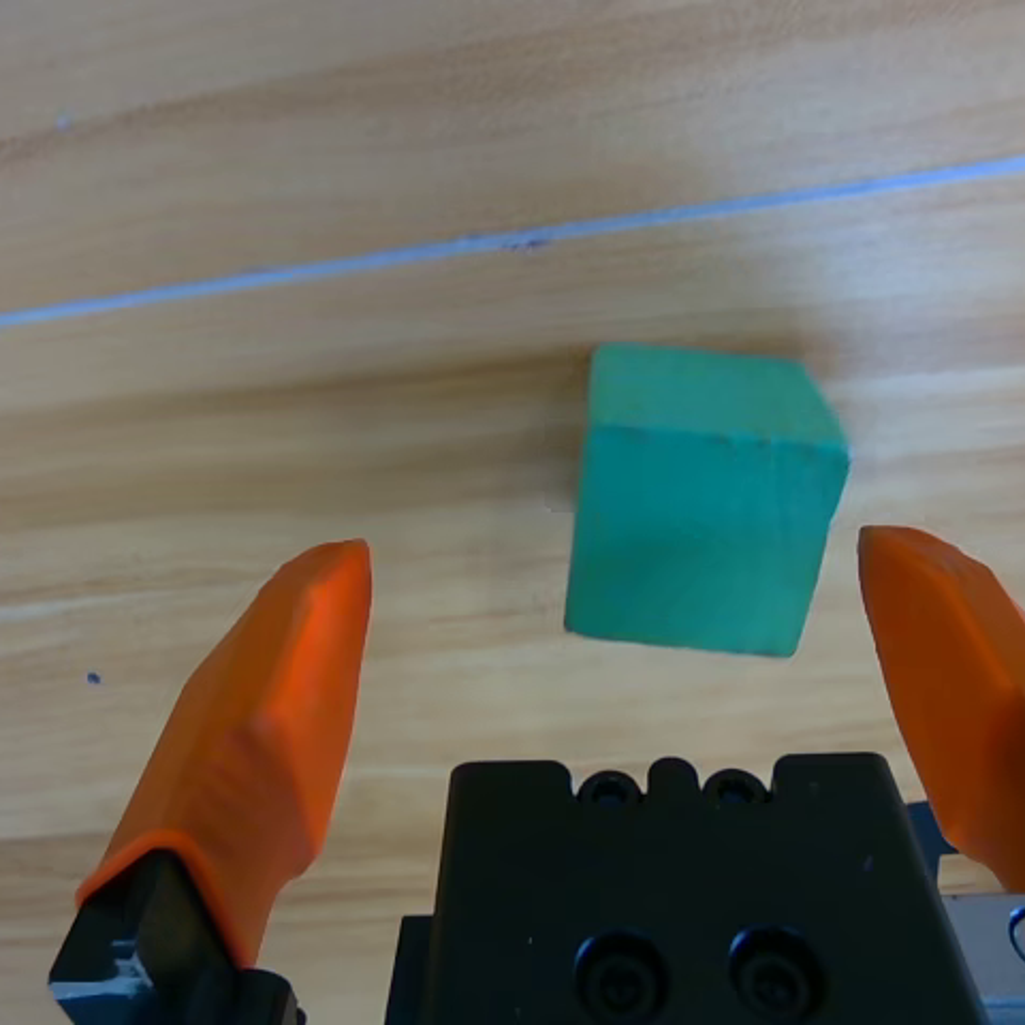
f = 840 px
The green cube at [705, 502] has a width of 4 cm.
